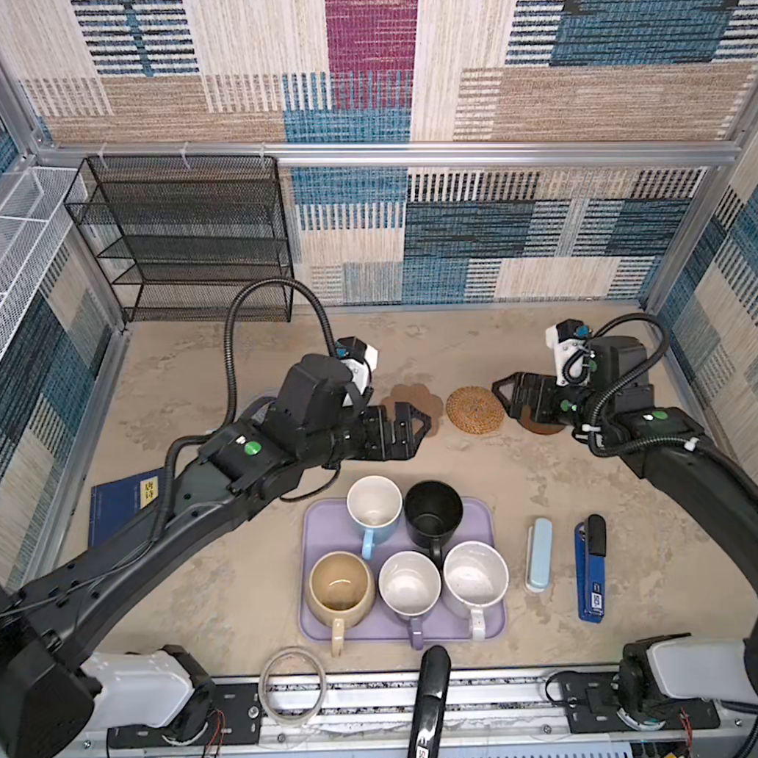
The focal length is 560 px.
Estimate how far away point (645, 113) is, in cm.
93.1
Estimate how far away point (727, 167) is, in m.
0.972
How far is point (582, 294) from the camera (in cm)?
125.2
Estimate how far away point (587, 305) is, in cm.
125.8
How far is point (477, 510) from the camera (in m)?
0.928
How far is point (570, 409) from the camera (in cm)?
73.5
